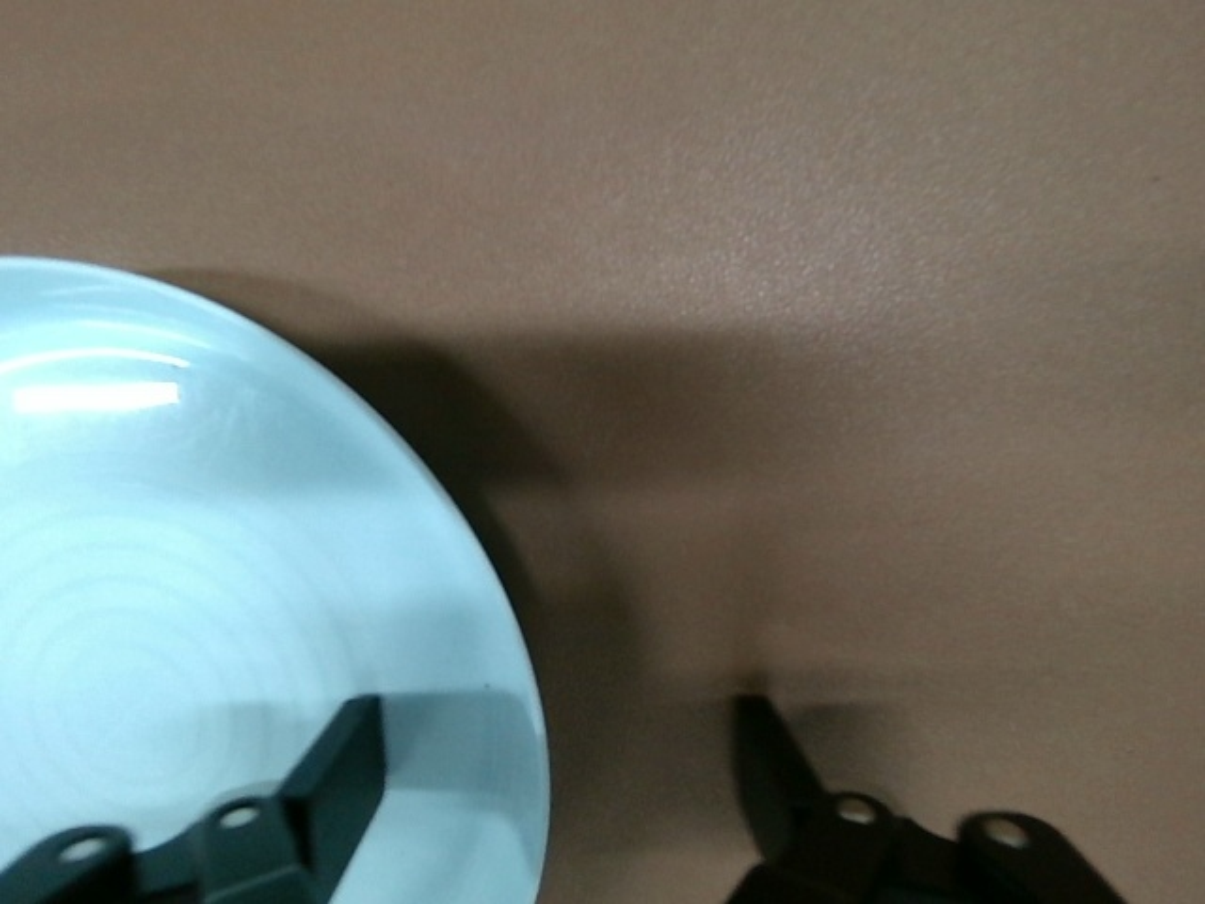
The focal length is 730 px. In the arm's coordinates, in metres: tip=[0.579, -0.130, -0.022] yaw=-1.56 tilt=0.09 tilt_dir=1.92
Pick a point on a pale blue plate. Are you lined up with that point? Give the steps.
Pale blue plate: pixel (232, 556)
Where the gripper would land: (559, 720)
Offset right in the image: about -0.064 m
Offset up in the image: about 0.042 m
Image right, in the arm's axes = (cos(yaw), sin(yaw)) = (cos(-1.56), sin(-1.56)) = (0.011, -1.000)
Image up, in the arm's axes = (-sin(yaw), cos(yaw)) = (1.000, 0.011)
Move = offset right * image right + offset up * image up = -0.064 * (0.011, -1.000) + 0.042 * (1.000, 0.011) = (0.041, 0.064) m
New position = tip + move = (0.579, -0.130) + (0.041, 0.064) = (0.620, -0.066) m
Length of the move = sqrt(0.041^2 + 0.064^2) = 0.076 m
Lined up (within 0.02 m)? 0.076 >= 0.02, so no
